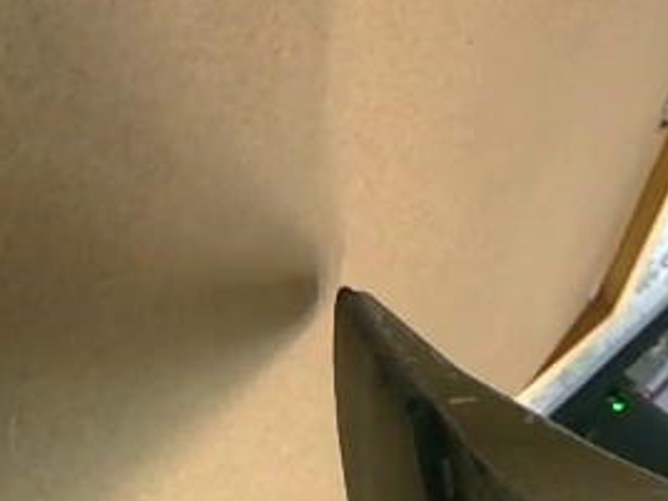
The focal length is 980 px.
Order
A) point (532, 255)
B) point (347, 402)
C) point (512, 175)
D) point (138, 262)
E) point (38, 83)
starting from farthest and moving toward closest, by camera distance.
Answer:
point (532, 255) → point (512, 175) → point (347, 402) → point (138, 262) → point (38, 83)

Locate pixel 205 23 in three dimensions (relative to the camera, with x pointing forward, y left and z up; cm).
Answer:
(10.7, 1.4, 2.5)

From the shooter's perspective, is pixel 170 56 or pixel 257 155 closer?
pixel 170 56

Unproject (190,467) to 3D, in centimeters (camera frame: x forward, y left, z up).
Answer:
(15.8, 2.3, -3.5)

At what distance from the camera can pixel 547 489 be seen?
8.0 cm

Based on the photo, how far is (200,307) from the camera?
0.14 metres

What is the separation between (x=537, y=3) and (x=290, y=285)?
0.08m

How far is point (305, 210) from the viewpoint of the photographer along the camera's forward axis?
0.15 m

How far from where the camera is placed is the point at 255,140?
0.418 ft

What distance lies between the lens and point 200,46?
10.7 centimetres

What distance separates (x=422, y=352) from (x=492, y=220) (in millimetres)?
125

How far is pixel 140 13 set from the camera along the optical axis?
0.317 feet

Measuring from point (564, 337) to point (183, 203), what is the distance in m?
0.31

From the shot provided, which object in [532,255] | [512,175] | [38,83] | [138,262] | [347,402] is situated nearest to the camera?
[38,83]

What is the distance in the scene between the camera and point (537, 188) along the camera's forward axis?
0.26m

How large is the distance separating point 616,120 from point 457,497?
234 millimetres

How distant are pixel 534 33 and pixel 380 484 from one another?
11.7 centimetres

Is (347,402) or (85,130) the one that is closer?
(85,130)

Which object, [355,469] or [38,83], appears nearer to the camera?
[38,83]

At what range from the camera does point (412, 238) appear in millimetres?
196

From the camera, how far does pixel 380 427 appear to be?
4.52 inches

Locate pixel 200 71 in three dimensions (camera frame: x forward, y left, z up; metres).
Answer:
(0.110, 0.015, 0.021)

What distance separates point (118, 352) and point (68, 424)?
1.1cm
